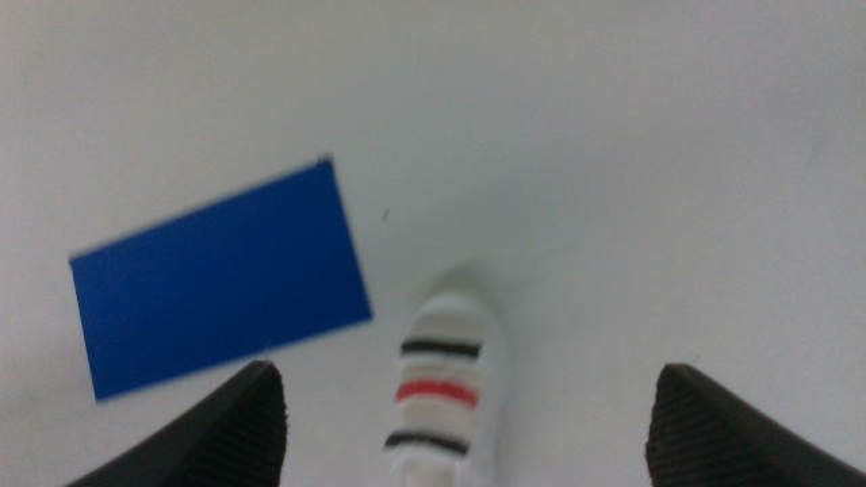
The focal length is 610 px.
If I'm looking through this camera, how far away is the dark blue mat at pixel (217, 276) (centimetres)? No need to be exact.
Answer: 37 centimetres, roughly.
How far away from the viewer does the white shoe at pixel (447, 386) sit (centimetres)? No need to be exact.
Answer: Somewhere near 28 centimetres.
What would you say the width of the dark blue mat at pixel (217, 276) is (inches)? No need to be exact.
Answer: roughly 4 inches
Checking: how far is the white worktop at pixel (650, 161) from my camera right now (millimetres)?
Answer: That's 294 millimetres.
